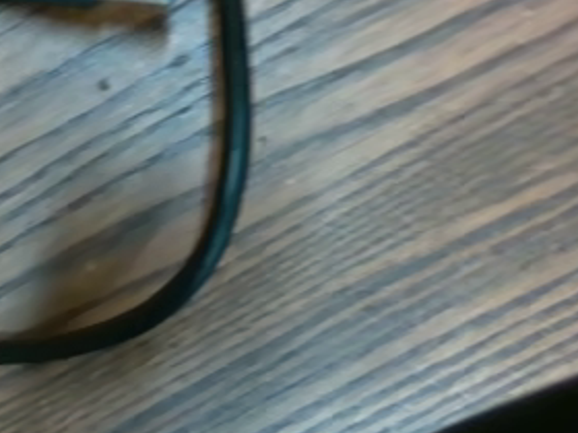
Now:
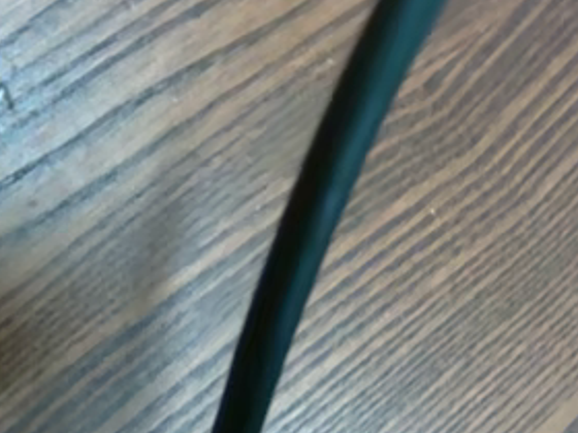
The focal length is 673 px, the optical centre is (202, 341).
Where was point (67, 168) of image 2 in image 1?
[393, 73]
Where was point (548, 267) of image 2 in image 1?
out of view
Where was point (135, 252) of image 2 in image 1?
[443, 178]
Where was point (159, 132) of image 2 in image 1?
[501, 49]
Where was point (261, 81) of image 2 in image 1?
out of view
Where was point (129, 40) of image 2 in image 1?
out of view
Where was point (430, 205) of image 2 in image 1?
out of view
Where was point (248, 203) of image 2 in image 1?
out of view
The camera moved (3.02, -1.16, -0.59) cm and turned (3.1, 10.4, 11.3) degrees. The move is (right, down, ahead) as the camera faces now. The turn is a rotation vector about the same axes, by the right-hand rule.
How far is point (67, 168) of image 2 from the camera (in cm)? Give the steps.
Match in image 1: (393, 73)
Lens distortion: small
With the camera's turn undone = (393, 73) rotated by (-3.1, -10.4, -11.3) degrees = (215, 102)
Parallax in x = 215 - 67 = 148 px
Pixels from centre = 215 - 202 = 13 px
Depth = (focal length * move right - pixels from centre * move ahead) / parallax = (673 * 3.02 - 13 * (-0.59)) / 148 = (2032.46 - (-7.67)) / 148 = 2040.13 / 148 = 13.8 cm
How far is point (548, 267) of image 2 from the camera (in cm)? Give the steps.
Match in image 1: out of view, so can't triangulate
Depth ≈ 17.0 cm
